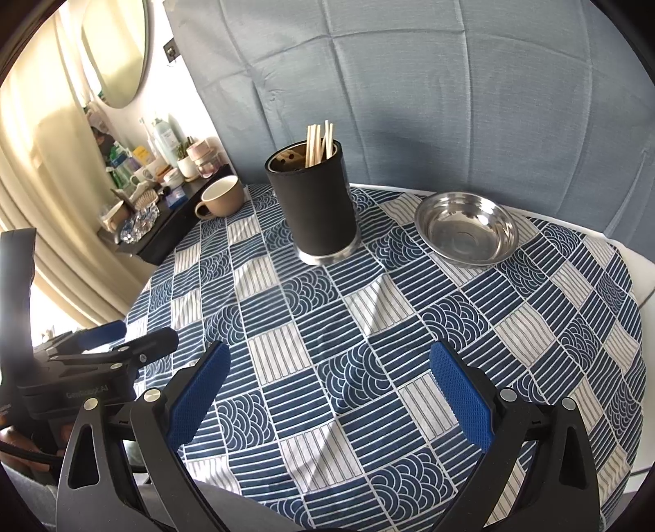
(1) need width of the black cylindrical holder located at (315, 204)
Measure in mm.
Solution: 99 mm
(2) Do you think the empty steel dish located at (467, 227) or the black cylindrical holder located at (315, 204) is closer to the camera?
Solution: the black cylindrical holder
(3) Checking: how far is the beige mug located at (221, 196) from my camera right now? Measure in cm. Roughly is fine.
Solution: 50 cm
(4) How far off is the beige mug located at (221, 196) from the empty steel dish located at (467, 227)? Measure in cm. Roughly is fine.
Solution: 49 cm
